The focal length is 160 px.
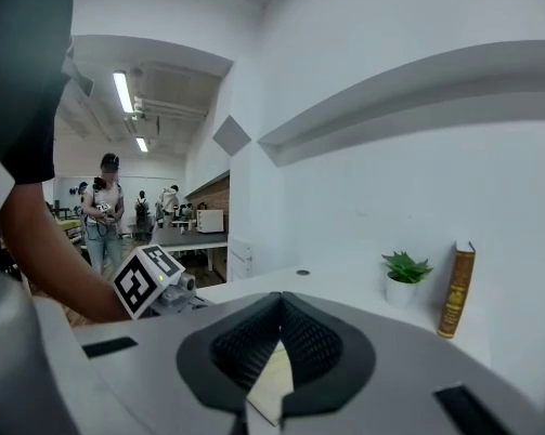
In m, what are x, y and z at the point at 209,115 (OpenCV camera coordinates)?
(-1.101, -1.753, 2.444)

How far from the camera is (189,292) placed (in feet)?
0.72

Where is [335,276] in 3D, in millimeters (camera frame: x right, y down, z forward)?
(282, 270, 691)

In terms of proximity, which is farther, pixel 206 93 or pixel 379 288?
pixel 206 93

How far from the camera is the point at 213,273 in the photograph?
2.55 m

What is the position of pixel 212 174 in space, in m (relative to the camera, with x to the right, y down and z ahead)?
(-0.779, -0.552, 2.026)

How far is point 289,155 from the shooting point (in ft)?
3.07

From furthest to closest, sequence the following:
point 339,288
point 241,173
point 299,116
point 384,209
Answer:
point 241,173
point 299,116
point 339,288
point 384,209

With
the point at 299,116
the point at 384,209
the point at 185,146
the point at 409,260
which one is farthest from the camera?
the point at 185,146

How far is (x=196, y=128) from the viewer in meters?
3.43

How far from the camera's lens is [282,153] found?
994 millimetres

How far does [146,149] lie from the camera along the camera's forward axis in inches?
151.99

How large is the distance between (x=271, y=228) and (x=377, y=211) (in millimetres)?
646

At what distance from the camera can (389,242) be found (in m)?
0.50

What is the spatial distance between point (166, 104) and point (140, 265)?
3.26 m

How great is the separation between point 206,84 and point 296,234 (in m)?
2.86

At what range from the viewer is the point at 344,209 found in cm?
65.6

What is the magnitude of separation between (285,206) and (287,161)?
0.896 ft

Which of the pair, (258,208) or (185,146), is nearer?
(258,208)

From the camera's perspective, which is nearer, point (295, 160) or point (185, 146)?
point (295, 160)

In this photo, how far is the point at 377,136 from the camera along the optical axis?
1.667 feet

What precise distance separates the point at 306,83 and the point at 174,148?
513.7cm

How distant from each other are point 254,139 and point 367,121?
0.66 metres
